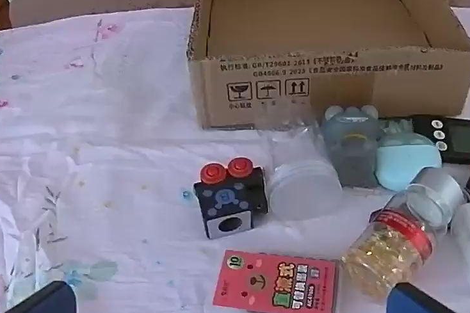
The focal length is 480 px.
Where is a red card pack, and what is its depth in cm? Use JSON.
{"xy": [271, 285], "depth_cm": 30.9}
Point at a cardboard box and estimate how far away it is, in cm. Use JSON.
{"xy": [321, 27], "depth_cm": 51.2}
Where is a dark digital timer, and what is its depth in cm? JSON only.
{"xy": [460, 140], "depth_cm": 39.0}
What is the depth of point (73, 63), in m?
0.516
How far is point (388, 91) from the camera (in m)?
0.394
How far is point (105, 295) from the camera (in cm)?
32.0
